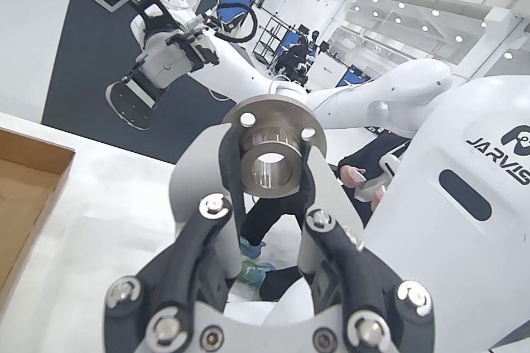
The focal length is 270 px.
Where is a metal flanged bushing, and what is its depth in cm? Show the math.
Location: (278, 128)
Endpoints: (263, 95), (294, 191)
Size in pixels = sqrt((294 - 263)^2 + (191 - 95)^2) = 101 px
Actual size ≈ 5.1 cm
Distance = focal length * actual size / size in pixels = 270 * 5.1 / 101 = 13.6 cm
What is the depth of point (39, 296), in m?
0.341
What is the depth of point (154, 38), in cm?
33.9
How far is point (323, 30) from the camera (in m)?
7.194
